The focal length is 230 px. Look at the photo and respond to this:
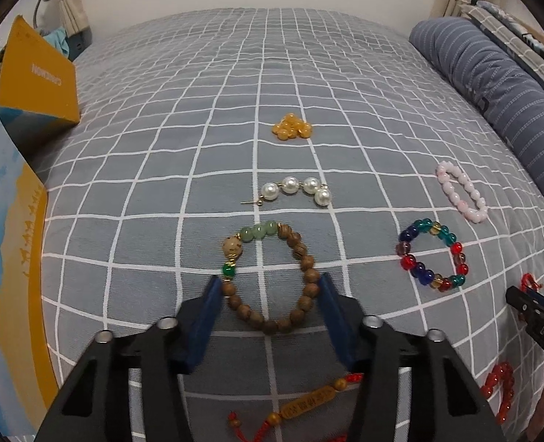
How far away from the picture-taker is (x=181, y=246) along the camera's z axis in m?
0.13

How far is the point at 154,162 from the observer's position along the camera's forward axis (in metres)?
0.17

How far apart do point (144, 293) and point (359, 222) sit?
145 mm

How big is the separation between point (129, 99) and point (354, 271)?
0.37 m

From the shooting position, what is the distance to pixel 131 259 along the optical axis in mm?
122

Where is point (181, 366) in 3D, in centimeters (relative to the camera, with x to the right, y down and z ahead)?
(-3.0, 4.8, 5.9)

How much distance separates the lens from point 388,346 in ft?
0.20

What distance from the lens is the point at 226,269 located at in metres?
0.12

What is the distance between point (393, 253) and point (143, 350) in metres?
0.15

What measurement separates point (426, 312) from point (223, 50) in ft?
1.83

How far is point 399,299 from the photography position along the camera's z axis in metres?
0.12

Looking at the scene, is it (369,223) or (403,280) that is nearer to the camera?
(403,280)

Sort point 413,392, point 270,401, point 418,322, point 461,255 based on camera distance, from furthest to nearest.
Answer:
point 461,255 > point 418,322 > point 270,401 > point 413,392

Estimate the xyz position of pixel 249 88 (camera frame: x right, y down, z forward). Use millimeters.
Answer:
(-29, -176, 261)

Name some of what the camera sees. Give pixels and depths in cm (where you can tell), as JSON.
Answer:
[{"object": "grey checked bedspread", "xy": [161, 170], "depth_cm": 16.6}, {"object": "brown wooden bead bracelet", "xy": [304, 265]}, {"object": "pink bracelet", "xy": [461, 192]}, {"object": "multicoloured bracelet", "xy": [432, 257]}]

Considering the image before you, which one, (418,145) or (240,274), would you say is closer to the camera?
(240,274)

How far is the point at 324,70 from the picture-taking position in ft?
1.10

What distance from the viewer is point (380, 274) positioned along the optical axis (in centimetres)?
12.5
